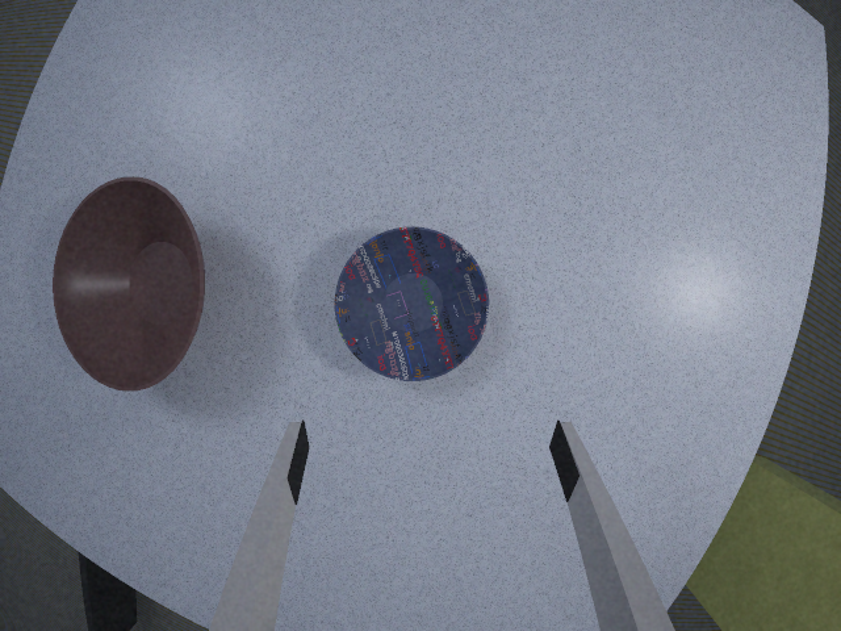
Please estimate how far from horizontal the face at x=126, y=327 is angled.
Roughly 50 degrees.

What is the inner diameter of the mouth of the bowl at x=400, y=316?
Roughly 106 mm.

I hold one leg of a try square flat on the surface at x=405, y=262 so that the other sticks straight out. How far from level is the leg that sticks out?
Roughly 51 degrees.

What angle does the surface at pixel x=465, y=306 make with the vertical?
Roughly 49 degrees.

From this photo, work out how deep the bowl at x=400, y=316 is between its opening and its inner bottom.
Roughly 28 mm.

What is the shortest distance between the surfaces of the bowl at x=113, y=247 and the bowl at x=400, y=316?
Roughly 94 mm.

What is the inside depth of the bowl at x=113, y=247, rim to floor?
Roughly 60 mm.

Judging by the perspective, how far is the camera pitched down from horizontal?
Roughly 86 degrees.

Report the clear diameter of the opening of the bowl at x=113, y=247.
Roughly 160 mm.

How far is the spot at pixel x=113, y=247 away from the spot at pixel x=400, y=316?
Roughly 264 mm.

